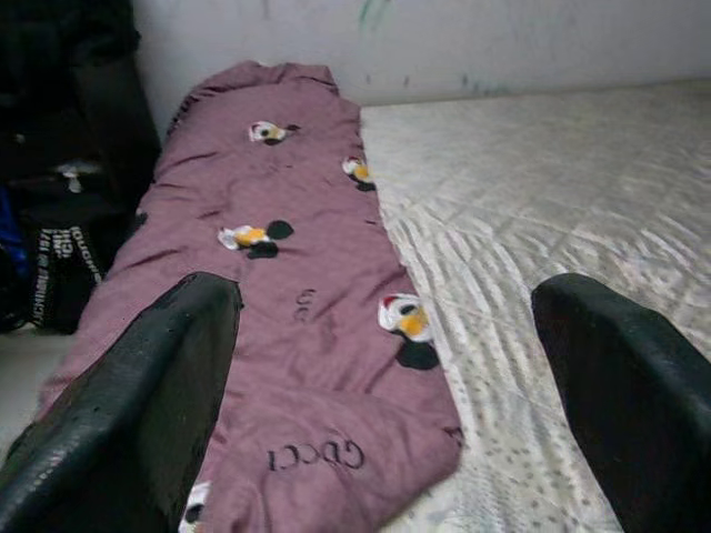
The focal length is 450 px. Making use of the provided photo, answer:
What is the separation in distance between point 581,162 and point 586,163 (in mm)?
10

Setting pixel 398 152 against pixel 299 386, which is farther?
pixel 398 152

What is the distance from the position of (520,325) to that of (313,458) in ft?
1.182

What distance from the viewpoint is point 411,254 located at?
2.585ft

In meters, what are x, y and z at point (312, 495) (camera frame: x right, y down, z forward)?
(-0.035, 0.201, 0.395)

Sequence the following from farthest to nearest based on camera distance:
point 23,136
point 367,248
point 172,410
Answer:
point 23,136 → point 367,248 → point 172,410

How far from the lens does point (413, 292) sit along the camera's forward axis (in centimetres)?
69.1

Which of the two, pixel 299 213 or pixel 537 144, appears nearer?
pixel 299 213

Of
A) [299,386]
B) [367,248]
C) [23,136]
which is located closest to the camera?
[299,386]

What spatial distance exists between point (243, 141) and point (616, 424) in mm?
1155

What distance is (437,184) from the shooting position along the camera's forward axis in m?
0.992

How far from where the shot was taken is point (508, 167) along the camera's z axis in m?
1.046

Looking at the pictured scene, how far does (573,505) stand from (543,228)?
0.509 metres

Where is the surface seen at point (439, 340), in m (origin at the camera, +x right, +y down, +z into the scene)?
(0.118, 0.106, 0.628)

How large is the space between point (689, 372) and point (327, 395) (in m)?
0.456

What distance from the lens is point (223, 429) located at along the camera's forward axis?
0.498 meters

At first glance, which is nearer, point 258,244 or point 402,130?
point 258,244

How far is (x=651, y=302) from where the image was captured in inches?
26.09

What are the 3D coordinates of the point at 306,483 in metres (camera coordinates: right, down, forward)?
(-0.042, 0.195, 0.404)

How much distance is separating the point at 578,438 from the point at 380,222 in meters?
0.772

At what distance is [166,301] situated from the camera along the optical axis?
8.0 cm

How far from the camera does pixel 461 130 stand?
1.240 metres

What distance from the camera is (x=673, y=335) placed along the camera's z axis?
7.0 cm
